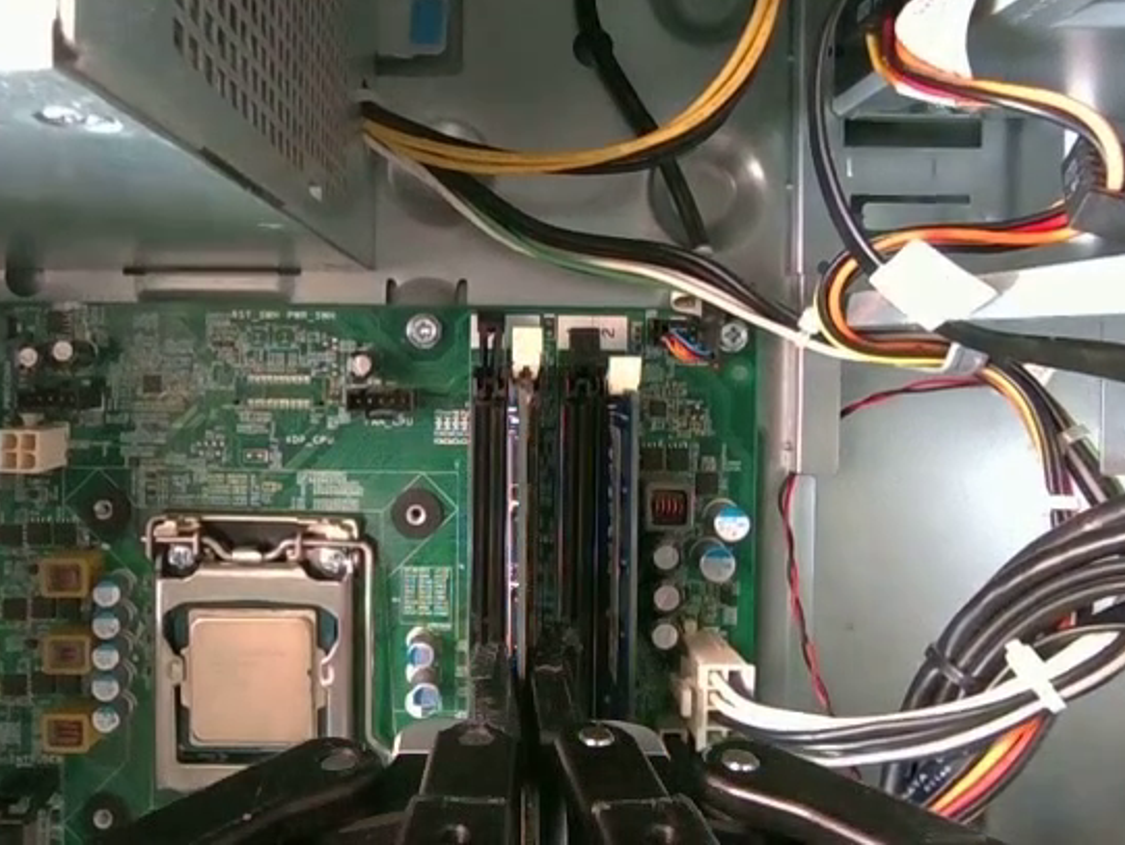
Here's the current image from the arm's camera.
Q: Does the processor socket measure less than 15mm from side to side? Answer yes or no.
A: no
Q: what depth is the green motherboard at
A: 196mm
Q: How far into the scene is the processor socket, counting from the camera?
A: 190mm
